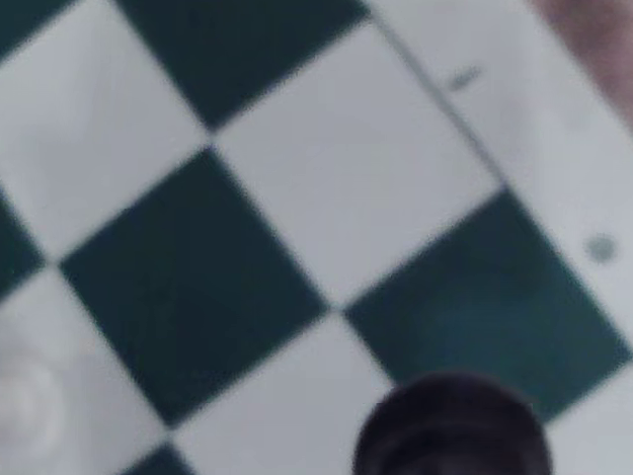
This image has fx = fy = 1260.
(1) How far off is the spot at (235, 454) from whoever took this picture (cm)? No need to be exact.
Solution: 22
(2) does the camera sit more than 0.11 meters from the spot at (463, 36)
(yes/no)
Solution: Yes.
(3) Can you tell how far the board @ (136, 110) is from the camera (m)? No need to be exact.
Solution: 0.23
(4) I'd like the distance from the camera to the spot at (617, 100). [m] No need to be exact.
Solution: 0.22
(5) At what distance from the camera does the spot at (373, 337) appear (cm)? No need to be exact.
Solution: 22
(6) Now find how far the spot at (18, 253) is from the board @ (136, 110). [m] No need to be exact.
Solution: 0.03
